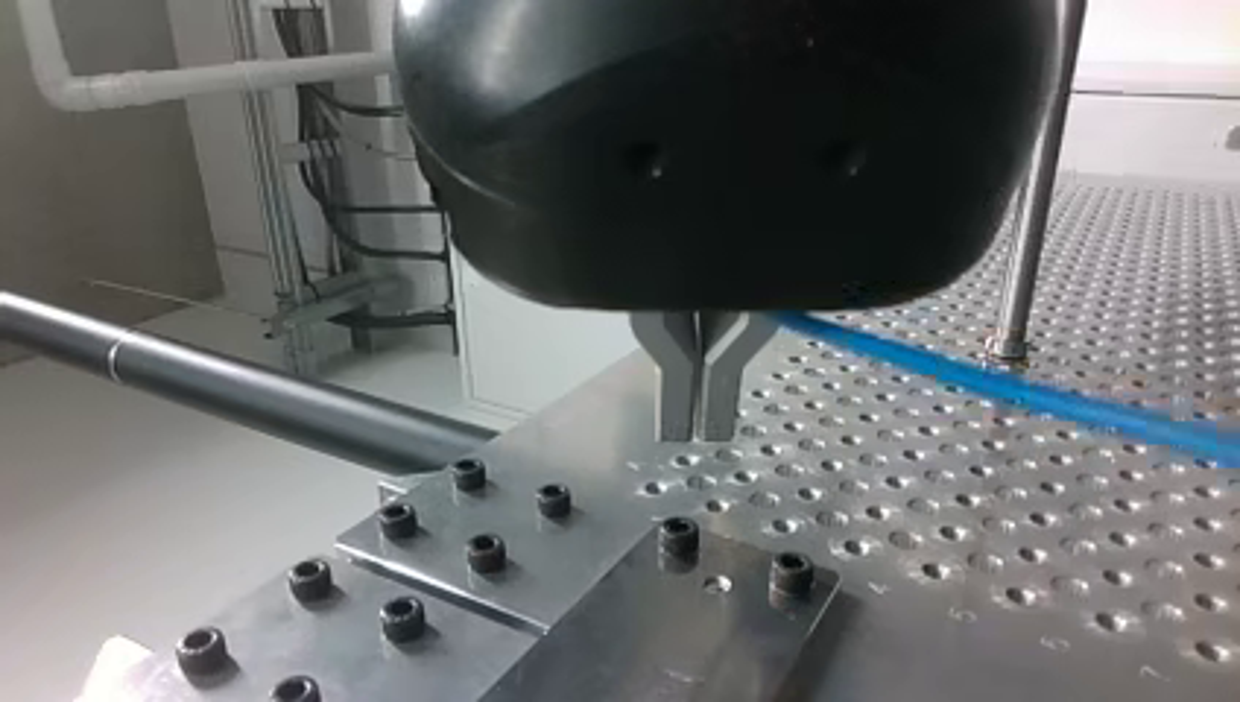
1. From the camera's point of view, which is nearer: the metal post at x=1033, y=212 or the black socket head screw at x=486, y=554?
the black socket head screw
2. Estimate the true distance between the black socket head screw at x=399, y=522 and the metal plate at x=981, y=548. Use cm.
15 cm
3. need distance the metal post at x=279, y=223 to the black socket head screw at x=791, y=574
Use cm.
192 cm
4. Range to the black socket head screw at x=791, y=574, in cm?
21 cm
